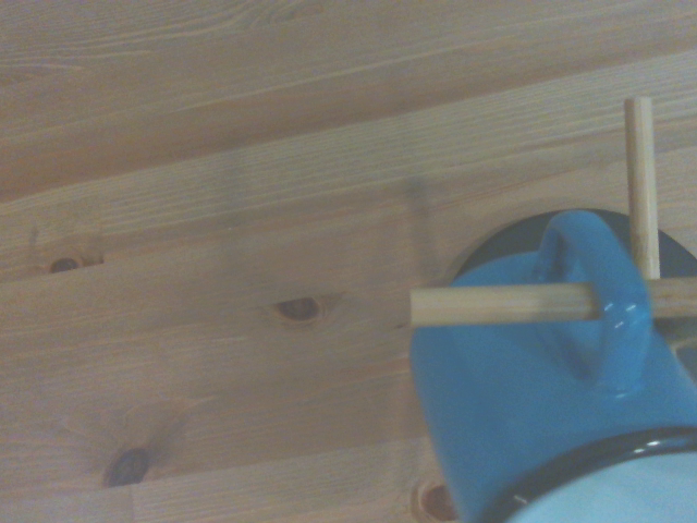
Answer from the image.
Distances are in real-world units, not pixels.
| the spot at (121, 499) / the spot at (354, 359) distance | 6.4 inches |
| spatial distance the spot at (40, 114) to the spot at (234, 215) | 6.2 inches |
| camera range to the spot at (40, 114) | 17.9 inches |
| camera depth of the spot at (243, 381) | 15.8 inches |
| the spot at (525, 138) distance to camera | 15.8 inches |
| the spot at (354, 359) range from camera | 15.5 inches |
